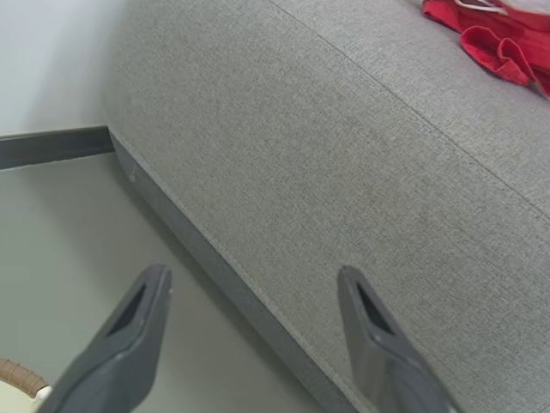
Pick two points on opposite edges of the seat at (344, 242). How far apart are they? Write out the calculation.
Real span ≈ 34.7 cm
Endpoints: (283, 361), (453, 33)
Apparent span = √((453 − 283)² + (361 − 33)²) = 369 px
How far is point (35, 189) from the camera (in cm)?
52.9
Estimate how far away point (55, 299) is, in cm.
44.6
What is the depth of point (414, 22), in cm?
36.4
